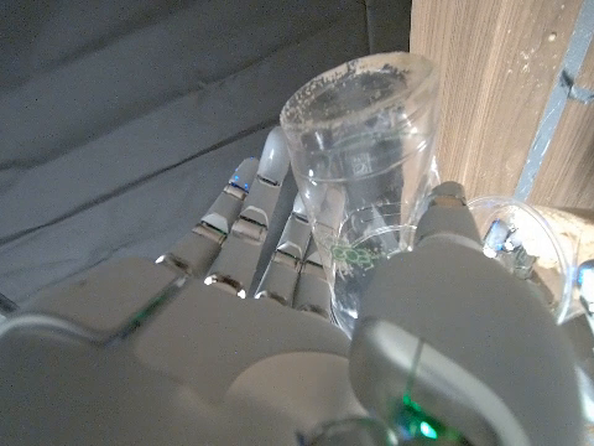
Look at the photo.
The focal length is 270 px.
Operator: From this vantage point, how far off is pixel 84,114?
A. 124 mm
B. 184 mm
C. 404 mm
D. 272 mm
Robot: C. 404 mm
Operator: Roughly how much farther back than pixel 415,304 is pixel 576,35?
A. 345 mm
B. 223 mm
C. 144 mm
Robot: B. 223 mm
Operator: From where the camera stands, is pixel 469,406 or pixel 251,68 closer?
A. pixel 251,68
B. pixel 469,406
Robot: B. pixel 469,406
